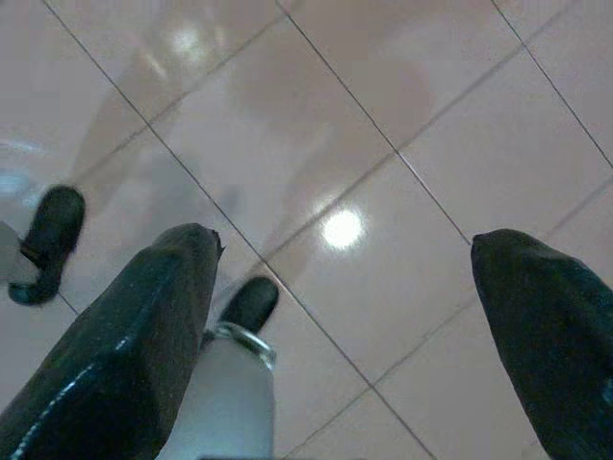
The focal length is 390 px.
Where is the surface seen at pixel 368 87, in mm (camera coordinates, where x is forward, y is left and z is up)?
(648, -102, 237)

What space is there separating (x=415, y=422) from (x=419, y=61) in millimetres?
620

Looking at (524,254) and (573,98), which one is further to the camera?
(573,98)

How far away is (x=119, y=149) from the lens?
0.619 m

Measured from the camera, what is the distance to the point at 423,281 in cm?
67.5

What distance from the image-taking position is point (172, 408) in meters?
0.074

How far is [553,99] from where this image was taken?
2.251ft

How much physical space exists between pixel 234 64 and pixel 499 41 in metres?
0.454

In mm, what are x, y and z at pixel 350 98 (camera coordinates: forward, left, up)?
(646, -73, 217)

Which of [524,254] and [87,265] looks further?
[87,265]

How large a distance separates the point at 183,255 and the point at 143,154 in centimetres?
61.0

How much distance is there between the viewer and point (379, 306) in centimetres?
67.0

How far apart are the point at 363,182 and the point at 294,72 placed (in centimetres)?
21.0

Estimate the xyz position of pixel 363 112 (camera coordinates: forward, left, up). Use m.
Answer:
(0.650, -0.094, 0.196)

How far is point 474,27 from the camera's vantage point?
26.13 inches

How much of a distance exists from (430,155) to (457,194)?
0.083 meters

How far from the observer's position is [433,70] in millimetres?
659

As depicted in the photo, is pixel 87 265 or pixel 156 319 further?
pixel 87 265

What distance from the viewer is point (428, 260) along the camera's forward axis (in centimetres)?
67.4

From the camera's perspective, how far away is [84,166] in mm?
616

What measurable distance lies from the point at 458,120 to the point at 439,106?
0.138 feet
